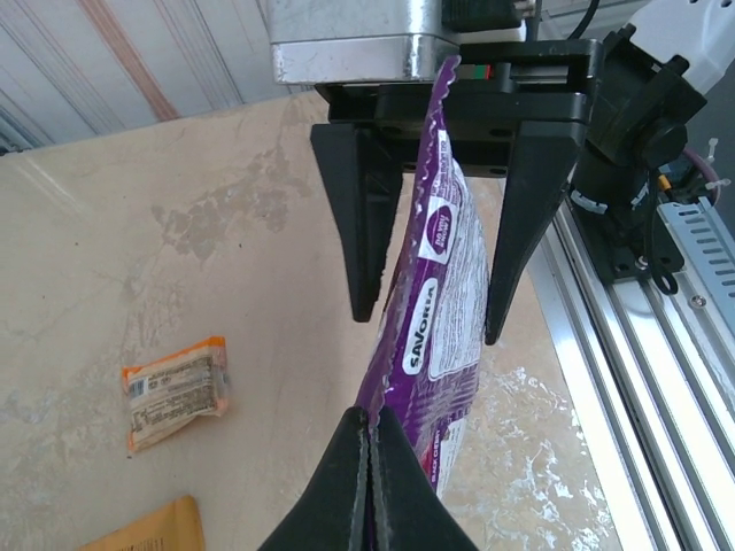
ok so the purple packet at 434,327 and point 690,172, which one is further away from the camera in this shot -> Point 690,172
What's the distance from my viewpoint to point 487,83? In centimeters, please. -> About 14.7 centimeters
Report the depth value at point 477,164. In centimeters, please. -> About 17.5 centimeters
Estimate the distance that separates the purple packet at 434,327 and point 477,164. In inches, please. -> About 3.7 inches
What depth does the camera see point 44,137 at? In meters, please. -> About 0.682 meters
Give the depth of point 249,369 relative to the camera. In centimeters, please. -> About 40.4 centimeters
